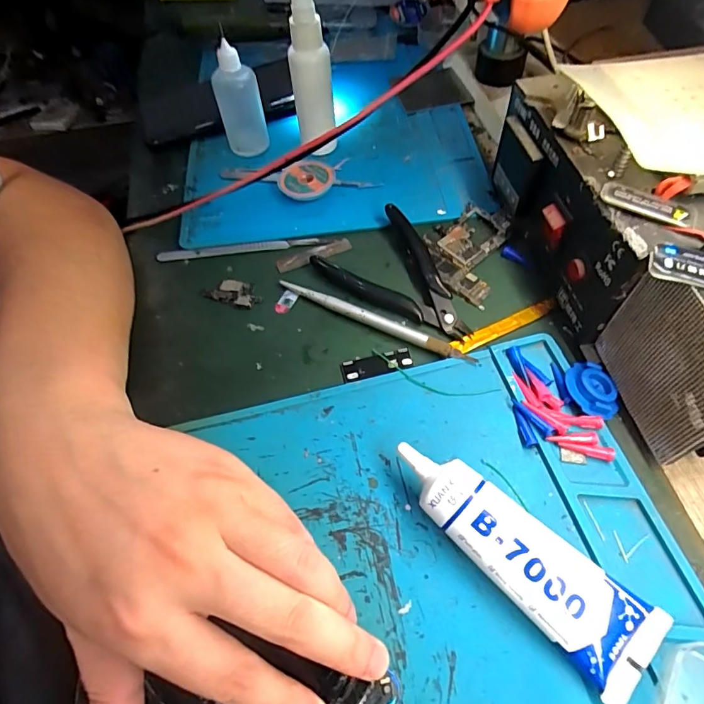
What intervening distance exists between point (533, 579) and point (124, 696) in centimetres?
17.0

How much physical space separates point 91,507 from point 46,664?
25.5 cm

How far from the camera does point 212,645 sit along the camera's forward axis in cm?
16.6

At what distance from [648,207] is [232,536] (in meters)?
0.244

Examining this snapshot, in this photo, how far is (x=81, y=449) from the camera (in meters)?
0.178

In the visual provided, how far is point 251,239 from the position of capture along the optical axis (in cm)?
36.1

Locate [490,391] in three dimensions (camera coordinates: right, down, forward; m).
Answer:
(0.083, 0.024, 0.275)

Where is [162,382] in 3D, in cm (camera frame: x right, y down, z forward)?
(-11.8, 1.9, 29.5)

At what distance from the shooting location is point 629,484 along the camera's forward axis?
0.235m

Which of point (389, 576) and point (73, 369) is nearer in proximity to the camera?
point (73, 369)

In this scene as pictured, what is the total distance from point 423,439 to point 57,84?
1.021 m

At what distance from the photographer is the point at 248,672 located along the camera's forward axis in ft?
0.558

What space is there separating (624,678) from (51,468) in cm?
24.2

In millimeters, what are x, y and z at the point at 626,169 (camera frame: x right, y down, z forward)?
(144, -95, 241)

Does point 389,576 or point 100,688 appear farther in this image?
point 389,576

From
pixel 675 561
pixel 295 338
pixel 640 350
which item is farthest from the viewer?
pixel 295 338

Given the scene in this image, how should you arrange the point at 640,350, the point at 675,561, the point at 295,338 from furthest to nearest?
the point at 295,338
the point at 640,350
the point at 675,561

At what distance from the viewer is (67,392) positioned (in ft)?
0.629

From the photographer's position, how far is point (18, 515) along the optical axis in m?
0.170

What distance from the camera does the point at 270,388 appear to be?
28.5 centimetres

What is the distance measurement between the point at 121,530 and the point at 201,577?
3.3 cm

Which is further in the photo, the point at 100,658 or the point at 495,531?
the point at 495,531

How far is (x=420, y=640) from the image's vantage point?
0.206m
